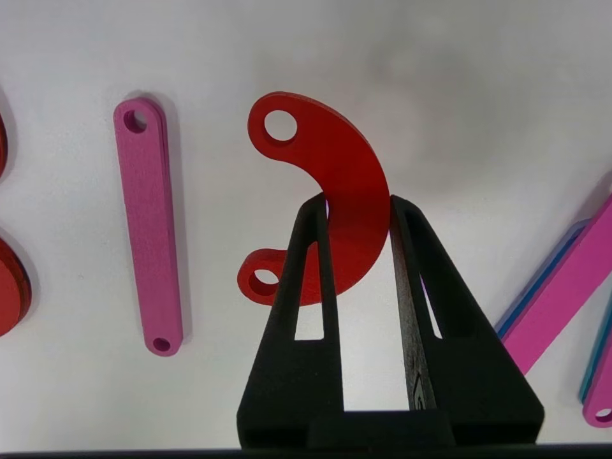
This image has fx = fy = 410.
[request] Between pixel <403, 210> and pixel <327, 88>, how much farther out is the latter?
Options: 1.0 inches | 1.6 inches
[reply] 1.6 inches
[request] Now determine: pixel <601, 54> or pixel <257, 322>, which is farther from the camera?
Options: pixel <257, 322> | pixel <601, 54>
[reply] pixel <257, 322>
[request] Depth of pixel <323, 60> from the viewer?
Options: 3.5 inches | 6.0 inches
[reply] 6.0 inches
